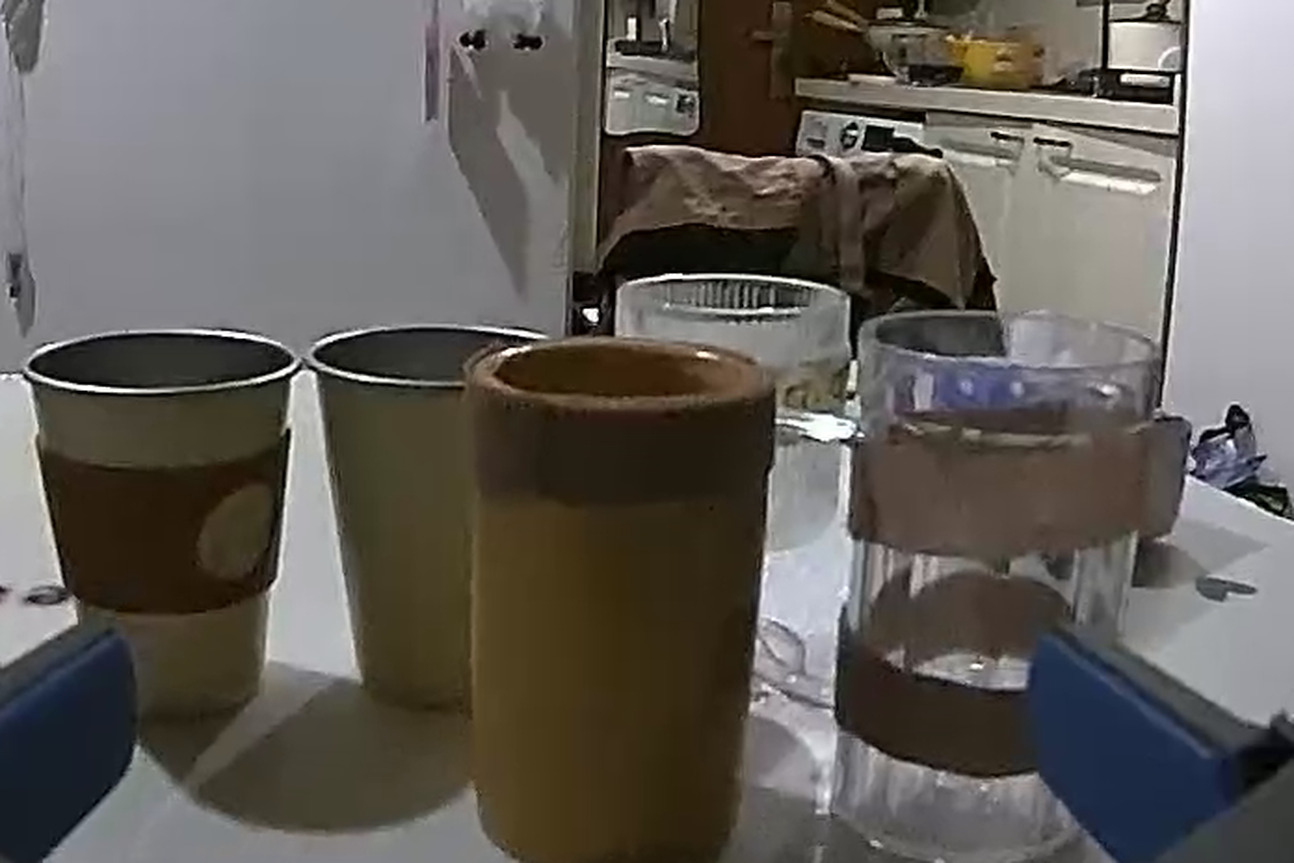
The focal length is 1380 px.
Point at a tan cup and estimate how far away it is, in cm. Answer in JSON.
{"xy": [620, 460], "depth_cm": 28.4}
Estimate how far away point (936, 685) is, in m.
0.302
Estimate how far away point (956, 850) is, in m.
0.305
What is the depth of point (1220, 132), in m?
1.883
